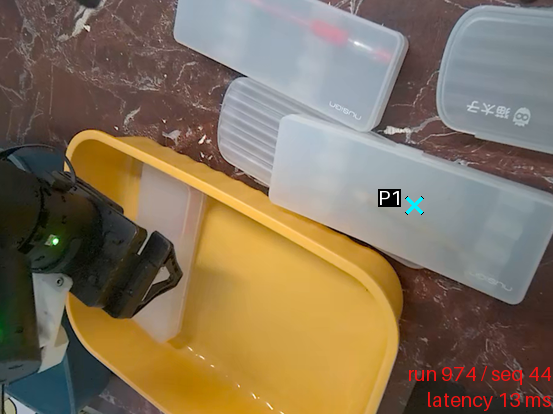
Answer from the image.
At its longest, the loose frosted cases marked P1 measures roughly 19.5 cm.
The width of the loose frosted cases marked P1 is 7.2 cm.
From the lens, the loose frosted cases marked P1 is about 28.1 cm away.
